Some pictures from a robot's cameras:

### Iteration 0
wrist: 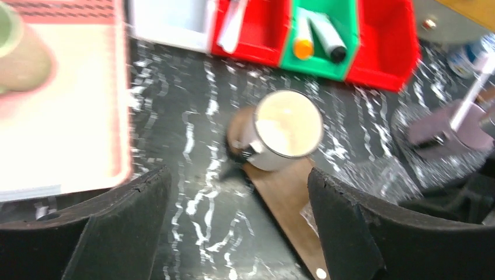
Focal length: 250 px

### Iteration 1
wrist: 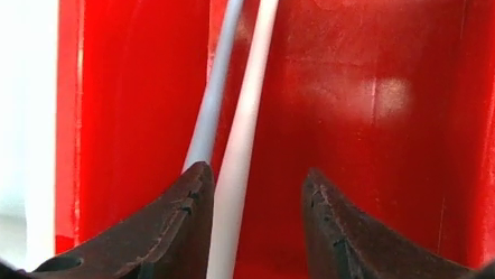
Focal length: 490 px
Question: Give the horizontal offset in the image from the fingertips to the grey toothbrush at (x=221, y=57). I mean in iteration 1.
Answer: About 1.3 cm to the left.

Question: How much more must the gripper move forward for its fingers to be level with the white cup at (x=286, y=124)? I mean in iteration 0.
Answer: Roughly 12.4 cm.

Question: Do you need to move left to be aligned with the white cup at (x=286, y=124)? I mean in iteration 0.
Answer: no

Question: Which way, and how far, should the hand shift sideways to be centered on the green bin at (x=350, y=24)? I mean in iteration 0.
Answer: That's 18.7 cm to the right.

